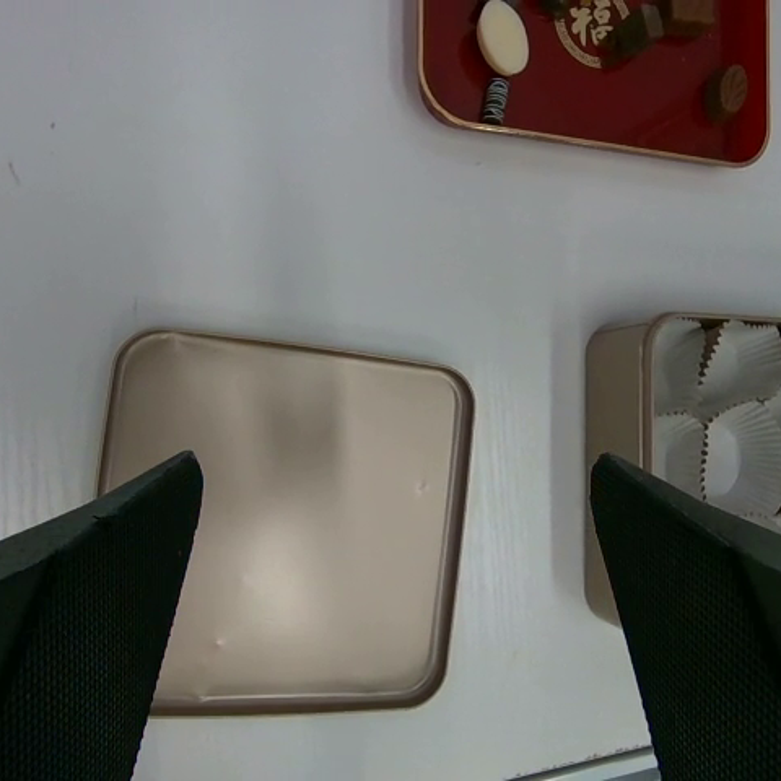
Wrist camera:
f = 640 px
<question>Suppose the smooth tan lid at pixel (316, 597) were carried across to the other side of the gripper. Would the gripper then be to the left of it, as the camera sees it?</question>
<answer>yes</answer>
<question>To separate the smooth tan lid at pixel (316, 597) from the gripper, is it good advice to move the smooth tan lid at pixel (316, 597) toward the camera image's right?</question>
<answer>no</answer>
